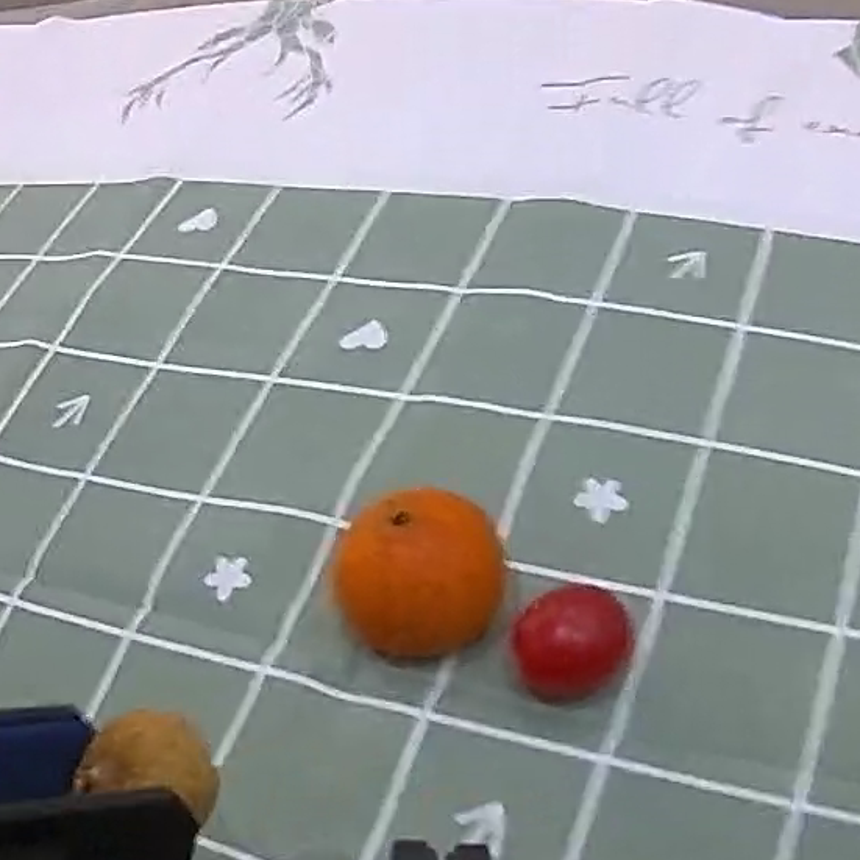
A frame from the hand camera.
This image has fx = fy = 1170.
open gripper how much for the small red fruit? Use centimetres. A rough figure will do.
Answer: ~3 centimetres
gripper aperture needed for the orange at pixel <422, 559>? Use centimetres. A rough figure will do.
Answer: ~4 centimetres
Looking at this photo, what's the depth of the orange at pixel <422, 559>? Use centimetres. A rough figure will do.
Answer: ~29 centimetres
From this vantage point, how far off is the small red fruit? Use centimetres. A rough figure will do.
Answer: ~28 centimetres
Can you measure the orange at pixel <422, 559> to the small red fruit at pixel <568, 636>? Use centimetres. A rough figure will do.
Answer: ~4 centimetres
